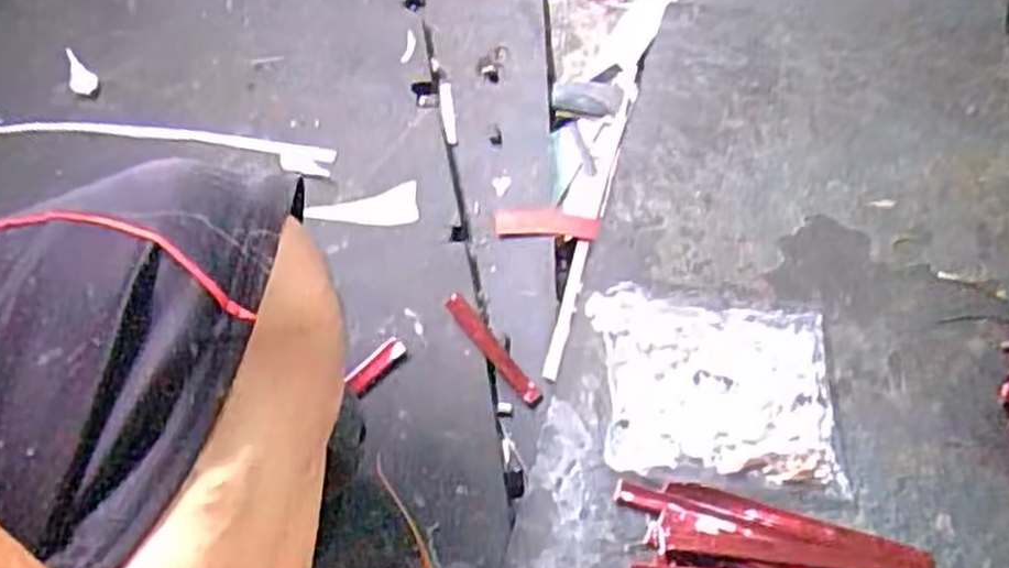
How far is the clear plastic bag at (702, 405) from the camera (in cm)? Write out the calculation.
Edge pixels: (586, 301), (849, 498)
Real size ≈ 19.8 cm
Apparent size = √((849 − 586)² + (498 − 301)²) = 329 px
Focal length ≈ 850 px
Distance = focal length × real size ÷ apparent size = 850 × 19.8 ÷ 329 = 51.2 cm
